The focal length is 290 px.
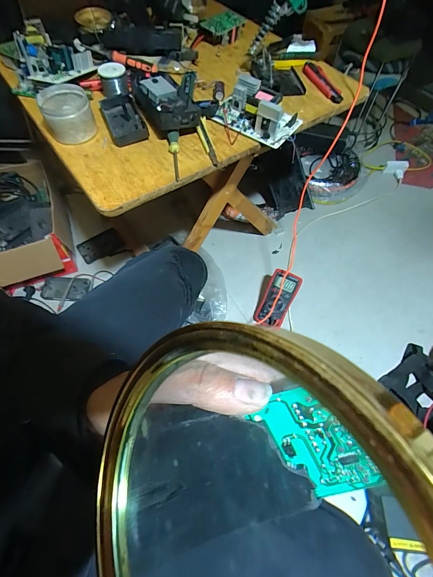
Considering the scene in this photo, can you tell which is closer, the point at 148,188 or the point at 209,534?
the point at 209,534

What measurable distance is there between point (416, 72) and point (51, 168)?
5.603 feet

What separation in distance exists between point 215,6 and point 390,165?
0.94 metres

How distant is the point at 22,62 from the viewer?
1.954ft

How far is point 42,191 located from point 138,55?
627 mm

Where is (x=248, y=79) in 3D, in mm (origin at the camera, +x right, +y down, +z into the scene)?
(62, -406, 565)

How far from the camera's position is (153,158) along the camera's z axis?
1.699 ft

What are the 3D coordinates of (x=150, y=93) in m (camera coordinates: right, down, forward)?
(-0.123, -0.364, 0.542)

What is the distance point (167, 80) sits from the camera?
1.861 ft

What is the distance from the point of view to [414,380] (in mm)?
854

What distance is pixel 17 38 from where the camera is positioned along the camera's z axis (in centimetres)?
57.0

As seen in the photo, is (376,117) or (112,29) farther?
(376,117)

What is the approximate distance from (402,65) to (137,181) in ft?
4.04

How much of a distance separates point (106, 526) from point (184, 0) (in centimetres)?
99.6

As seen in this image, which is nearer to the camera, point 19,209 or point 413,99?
point 19,209

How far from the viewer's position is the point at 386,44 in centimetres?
104.7

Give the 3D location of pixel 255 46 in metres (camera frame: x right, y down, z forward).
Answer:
(0.082, -0.510, 0.611)

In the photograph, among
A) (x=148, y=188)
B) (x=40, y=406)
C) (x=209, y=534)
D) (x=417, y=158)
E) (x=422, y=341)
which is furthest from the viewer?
(x=417, y=158)

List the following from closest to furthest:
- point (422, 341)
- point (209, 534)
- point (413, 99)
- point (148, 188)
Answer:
point (209, 534)
point (148, 188)
point (422, 341)
point (413, 99)

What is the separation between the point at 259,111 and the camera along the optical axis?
0.52 m

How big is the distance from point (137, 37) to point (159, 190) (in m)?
0.43

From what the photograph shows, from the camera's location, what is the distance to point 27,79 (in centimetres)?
57.8

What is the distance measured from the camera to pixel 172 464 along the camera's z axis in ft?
0.27
